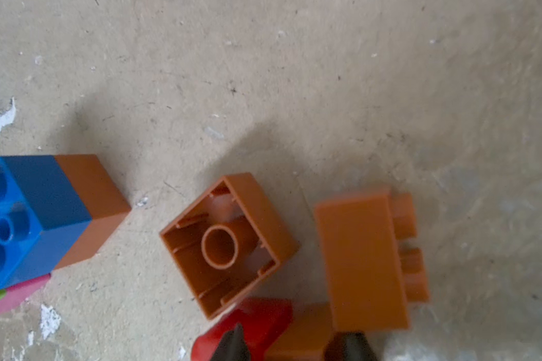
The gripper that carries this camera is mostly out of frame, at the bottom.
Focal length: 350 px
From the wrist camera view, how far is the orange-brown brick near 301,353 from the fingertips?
Looks like 0.4 centimeters.
